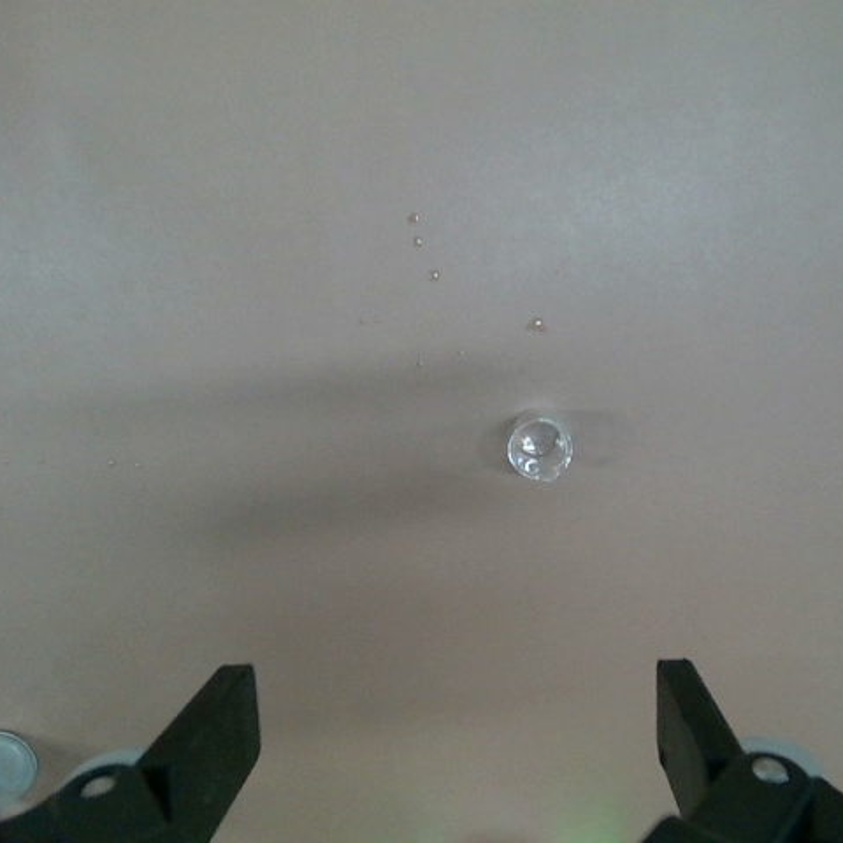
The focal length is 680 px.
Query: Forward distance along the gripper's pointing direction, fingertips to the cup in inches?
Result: 17.2 inches in the pointing direction.
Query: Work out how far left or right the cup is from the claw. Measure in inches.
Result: I'd say 1.7 inches right.
